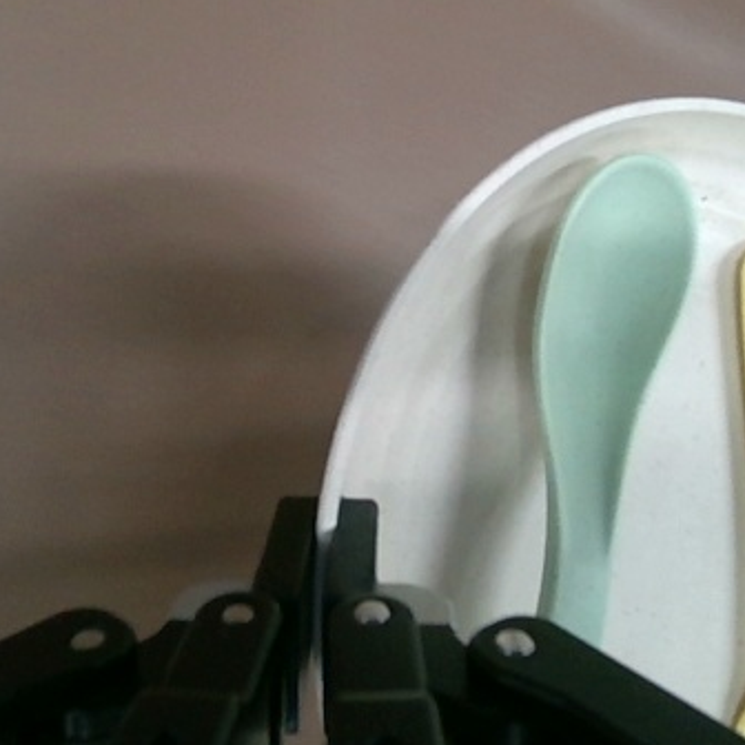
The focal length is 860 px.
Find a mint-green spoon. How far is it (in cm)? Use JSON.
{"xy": [621, 253], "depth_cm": 20.0}
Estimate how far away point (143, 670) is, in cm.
11.4
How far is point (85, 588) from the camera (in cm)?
29.9
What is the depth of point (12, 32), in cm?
29.2
